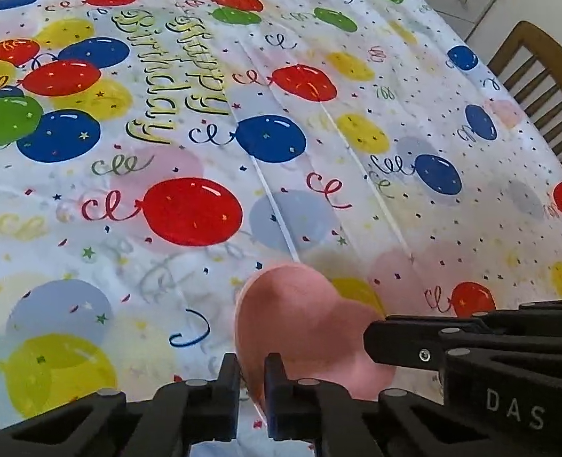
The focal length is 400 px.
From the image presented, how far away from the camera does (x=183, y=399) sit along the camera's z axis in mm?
88

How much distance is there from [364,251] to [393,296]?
0.030 metres

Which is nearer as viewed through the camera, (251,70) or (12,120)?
(12,120)

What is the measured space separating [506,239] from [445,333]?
18.7cm

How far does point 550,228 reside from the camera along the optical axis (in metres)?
0.323

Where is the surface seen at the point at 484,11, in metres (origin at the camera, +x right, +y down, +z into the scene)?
(0.630, -0.677, 0.981)

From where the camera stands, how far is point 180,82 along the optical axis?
249 mm

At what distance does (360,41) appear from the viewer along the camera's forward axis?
1.204 feet

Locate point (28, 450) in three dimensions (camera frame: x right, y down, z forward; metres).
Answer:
(-0.046, 0.040, 0.054)

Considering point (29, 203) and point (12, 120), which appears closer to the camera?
point (29, 203)

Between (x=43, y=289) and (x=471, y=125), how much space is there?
381mm

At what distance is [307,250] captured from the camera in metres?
0.212

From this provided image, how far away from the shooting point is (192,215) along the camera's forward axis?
201 millimetres

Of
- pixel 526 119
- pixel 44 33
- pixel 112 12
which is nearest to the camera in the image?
pixel 44 33

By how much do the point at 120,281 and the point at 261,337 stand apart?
0.070 metres

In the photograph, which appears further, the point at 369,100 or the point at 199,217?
the point at 369,100

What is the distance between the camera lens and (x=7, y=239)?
0.526 feet

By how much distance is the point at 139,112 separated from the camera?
227mm

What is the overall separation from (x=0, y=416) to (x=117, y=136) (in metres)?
0.161

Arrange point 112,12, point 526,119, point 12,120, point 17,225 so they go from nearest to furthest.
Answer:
point 17,225, point 12,120, point 112,12, point 526,119

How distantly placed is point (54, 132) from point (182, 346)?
0.471 feet

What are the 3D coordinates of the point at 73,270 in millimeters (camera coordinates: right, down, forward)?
(-95, 18, 165)

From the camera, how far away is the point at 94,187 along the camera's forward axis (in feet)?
0.627
